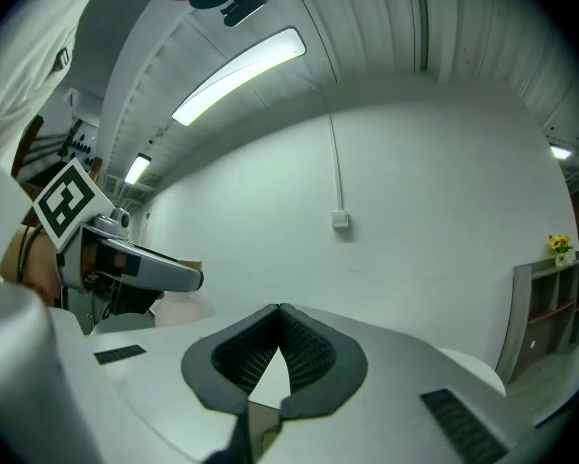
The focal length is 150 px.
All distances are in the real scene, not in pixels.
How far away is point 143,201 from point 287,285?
16.492ft

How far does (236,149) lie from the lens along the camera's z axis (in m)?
1.448

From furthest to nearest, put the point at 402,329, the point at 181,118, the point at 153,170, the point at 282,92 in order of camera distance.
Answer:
the point at 153,170 > the point at 282,92 > the point at 181,118 > the point at 402,329

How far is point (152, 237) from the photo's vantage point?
2.253 meters

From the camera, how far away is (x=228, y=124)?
1599 millimetres

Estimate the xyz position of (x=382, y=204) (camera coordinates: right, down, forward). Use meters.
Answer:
(0.509, -0.150, 0.756)

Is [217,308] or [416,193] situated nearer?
[416,193]

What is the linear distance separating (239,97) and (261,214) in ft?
4.419

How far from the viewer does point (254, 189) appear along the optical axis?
3.928 feet

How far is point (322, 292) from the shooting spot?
80.8cm

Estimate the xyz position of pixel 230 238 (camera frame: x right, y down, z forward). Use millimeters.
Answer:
(-497, 55, 1214)

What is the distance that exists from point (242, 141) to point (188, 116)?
0.600m

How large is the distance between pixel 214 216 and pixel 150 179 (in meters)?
2.986

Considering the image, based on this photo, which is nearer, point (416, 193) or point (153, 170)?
point (416, 193)

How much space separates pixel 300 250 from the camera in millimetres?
918

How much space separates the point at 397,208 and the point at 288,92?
1.491 metres

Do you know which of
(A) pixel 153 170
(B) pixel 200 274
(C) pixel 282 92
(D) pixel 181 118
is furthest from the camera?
(A) pixel 153 170

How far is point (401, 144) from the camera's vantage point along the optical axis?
748 millimetres

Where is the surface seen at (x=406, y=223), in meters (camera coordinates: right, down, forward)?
(0.609, -0.045, 0.685)

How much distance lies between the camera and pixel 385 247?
713 mm

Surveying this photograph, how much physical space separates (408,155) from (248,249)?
123.5 centimetres

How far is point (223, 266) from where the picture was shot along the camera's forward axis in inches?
46.92

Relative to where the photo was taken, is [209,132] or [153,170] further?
[153,170]
